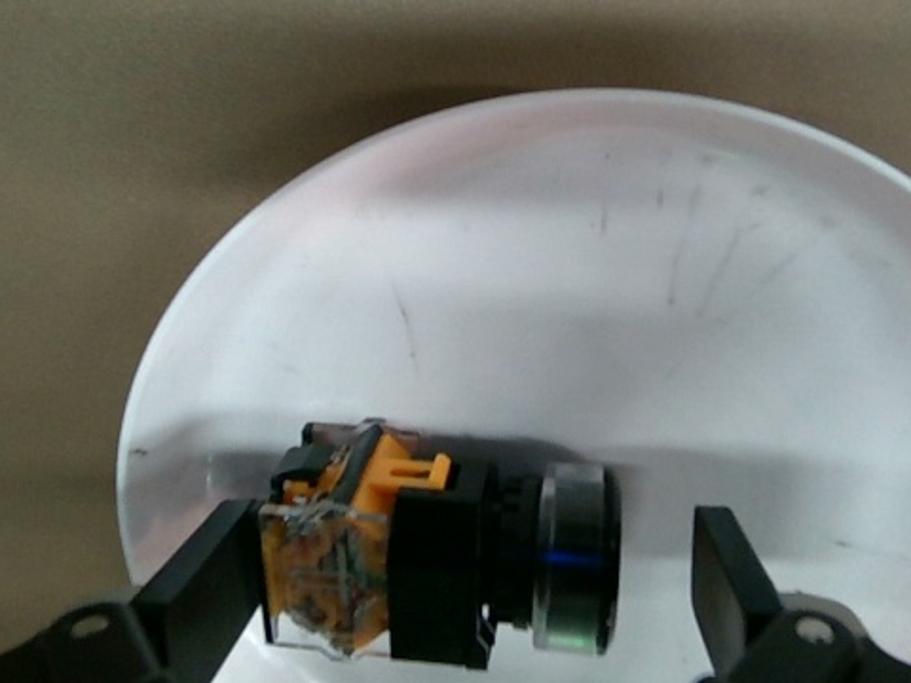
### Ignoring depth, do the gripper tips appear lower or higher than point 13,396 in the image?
lower

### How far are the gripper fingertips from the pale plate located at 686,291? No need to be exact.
7 cm

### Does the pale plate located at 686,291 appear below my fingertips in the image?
no

